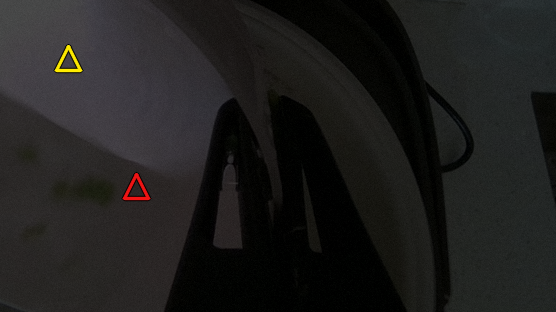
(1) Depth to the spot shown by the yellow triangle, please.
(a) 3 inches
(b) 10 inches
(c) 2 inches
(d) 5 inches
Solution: (d)
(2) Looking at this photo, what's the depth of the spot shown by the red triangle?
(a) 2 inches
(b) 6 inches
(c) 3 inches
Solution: (b)
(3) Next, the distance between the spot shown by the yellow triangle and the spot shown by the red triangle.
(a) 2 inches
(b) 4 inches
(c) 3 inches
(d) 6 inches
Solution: (a)
